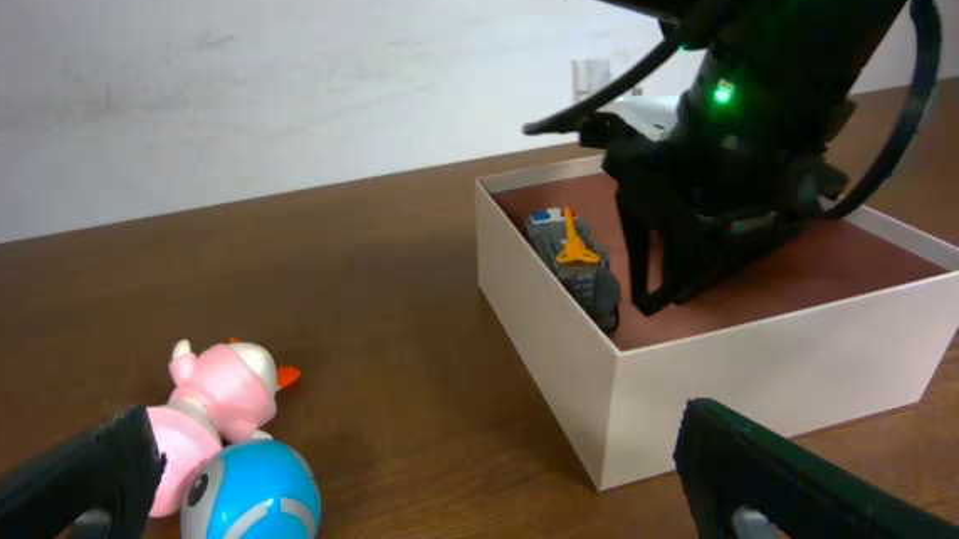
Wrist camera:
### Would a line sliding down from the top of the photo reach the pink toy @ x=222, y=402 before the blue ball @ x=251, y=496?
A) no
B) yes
B

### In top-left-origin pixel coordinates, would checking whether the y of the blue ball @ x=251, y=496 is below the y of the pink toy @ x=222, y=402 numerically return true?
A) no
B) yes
A

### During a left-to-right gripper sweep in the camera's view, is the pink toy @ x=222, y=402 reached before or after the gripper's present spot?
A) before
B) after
A

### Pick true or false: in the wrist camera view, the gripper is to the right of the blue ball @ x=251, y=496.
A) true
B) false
A

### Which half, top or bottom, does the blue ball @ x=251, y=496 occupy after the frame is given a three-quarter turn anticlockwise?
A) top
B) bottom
A

